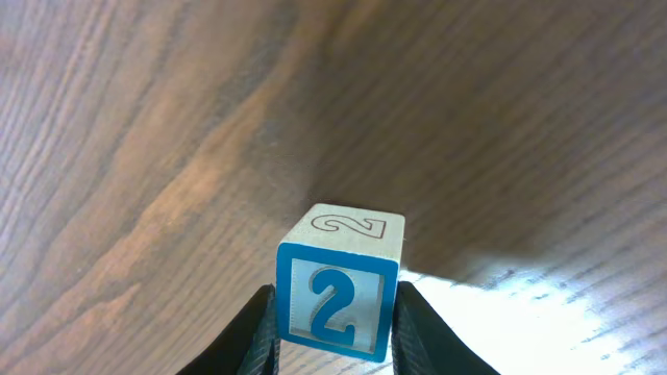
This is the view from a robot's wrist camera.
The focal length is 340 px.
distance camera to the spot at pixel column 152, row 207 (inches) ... 5.6
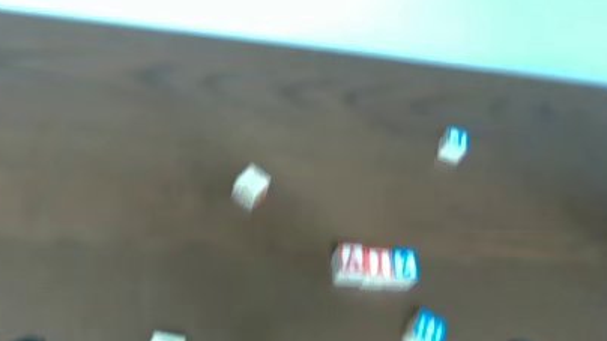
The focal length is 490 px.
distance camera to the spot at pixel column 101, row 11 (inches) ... 27.1
